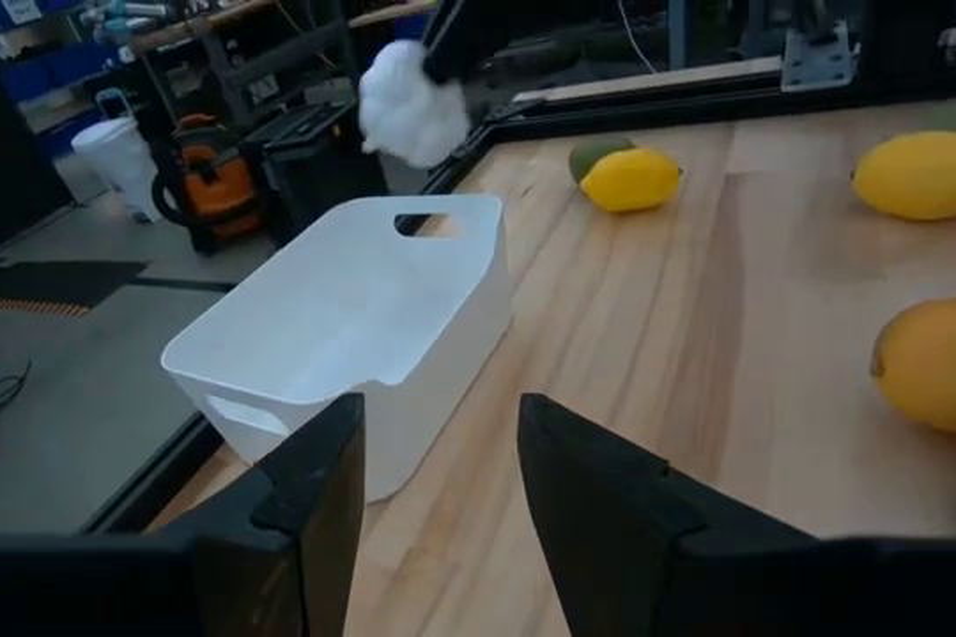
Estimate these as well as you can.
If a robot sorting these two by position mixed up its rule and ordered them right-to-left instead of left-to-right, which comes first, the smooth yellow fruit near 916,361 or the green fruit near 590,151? the smooth yellow fruit
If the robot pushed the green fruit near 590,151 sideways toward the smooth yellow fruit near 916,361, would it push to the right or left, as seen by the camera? right
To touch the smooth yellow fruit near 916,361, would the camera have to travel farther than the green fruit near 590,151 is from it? no
